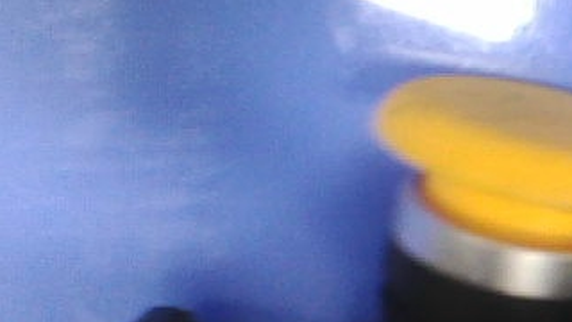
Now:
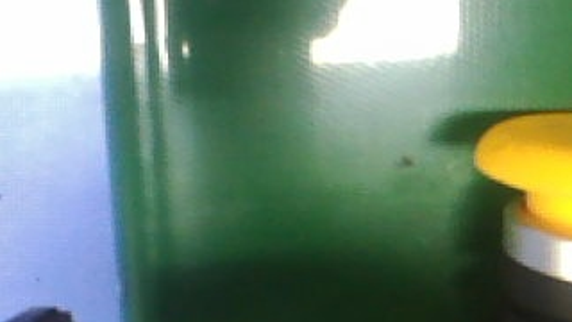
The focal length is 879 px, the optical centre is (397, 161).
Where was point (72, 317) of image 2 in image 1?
on the gripper
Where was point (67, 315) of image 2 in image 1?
on the gripper
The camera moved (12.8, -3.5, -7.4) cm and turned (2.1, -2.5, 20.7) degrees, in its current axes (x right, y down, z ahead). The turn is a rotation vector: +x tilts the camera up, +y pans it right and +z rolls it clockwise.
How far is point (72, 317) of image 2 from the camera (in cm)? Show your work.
Same point in image 1: it moves with the camera, so can't triangulate
Depth ~ 10.3 cm
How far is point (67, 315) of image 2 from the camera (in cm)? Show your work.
Same point in image 1: it moves with the camera, so can't triangulate
Depth ~ 10.2 cm
